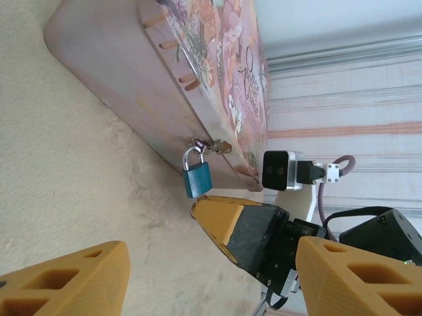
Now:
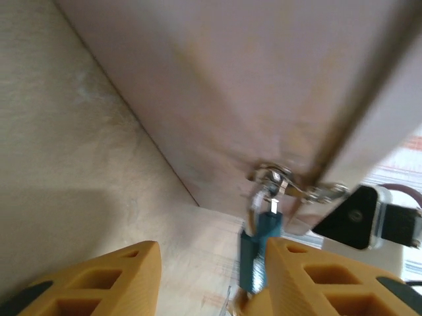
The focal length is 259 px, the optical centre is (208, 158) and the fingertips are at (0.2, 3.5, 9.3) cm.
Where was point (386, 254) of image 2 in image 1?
[306, 193]
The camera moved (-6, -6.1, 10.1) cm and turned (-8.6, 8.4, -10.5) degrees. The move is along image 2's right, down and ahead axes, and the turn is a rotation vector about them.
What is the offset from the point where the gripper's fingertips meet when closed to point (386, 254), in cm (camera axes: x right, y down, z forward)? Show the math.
Match in image 1: (306, 193)
Lens distortion: small
Without the rotation = (306, 193) rotated by (8.6, -8.4, 10.5) degrees = (260, 166)
Parallax in x = 260 − 386 = -126 px
Pixels from centre = 260 − 208 = 52 px
Depth = (focal length × move right − pixels from centre × move ahead) ÷ parallax = (259 × (-6) − 52 × 10.1) ÷ (-126) = (-1554 − 525.2) ÷ (-126) = -2079.2 ÷ (-126) = 16.5 cm
Right of the camera ≈ 11.5 cm
Down from the camera ≈ 6.2 cm
Offset = (right, down, depth) − fingertips = (11.5, 6.2, 16.5) − (0.2, 3.5, 9.3) = (11.3, 2.7, 7.2) cm
If I closed now, would that point be between the fingertips? no
